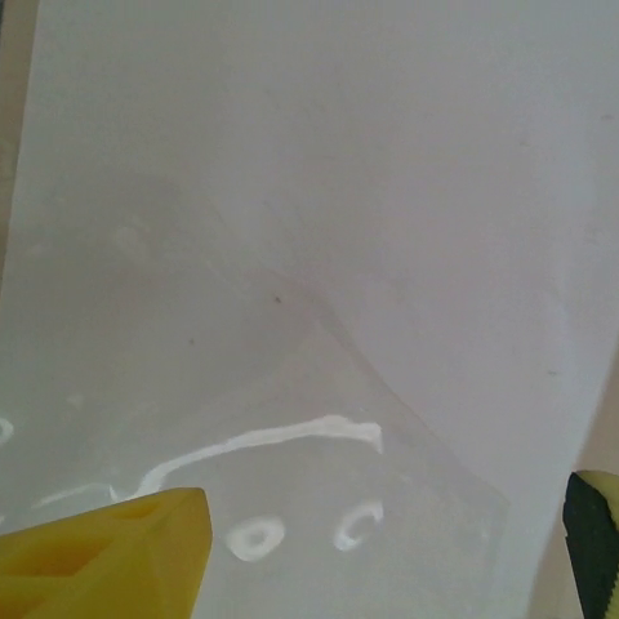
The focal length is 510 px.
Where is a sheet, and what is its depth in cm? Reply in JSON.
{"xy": [361, 181], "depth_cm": 15.4}
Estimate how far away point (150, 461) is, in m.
0.146
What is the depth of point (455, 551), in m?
0.206
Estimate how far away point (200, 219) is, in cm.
13.7
